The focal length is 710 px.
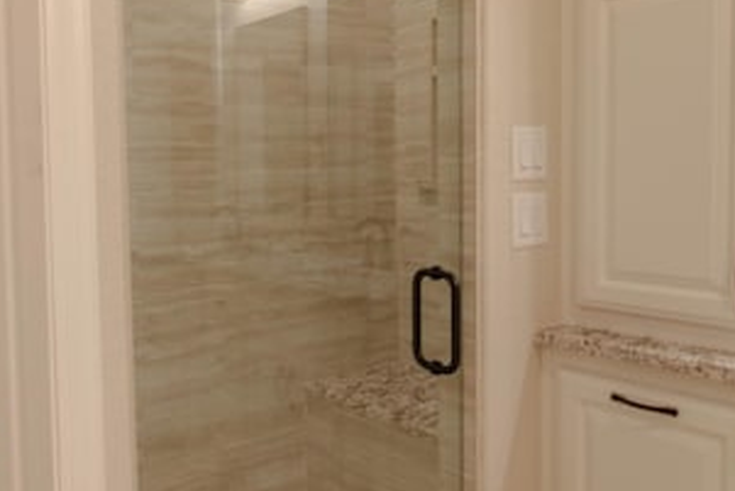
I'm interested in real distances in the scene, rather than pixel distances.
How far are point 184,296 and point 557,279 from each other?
3.75ft

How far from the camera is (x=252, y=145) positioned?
2454 millimetres

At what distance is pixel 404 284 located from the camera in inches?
98.3

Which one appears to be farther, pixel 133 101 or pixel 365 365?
pixel 365 365

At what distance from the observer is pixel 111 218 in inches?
38.0

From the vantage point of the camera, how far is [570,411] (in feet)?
6.31

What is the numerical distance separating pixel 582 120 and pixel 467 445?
0.87m

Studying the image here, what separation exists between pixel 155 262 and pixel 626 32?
1.46 metres

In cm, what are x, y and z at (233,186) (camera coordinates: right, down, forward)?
(-48, -21, 241)

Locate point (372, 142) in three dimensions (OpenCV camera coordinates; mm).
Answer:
(2, -366, 2522)

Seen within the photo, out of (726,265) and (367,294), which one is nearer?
(726,265)

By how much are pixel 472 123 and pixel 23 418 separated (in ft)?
4.04

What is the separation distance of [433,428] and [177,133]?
48.1 inches

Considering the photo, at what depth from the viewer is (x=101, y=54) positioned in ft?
3.07

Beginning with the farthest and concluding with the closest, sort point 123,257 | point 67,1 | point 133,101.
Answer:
point 133,101, point 123,257, point 67,1

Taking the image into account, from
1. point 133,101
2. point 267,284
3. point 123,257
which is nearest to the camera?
point 123,257

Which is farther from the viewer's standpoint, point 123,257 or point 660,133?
point 660,133

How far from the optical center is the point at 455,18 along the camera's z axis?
1803 millimetres

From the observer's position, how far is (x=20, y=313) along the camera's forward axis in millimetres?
931

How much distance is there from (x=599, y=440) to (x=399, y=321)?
2.82ft

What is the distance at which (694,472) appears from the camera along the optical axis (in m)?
1.71

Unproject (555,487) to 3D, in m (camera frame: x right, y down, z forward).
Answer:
(0.46, 0.62, 1.96)

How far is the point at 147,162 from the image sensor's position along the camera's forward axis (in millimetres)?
2152
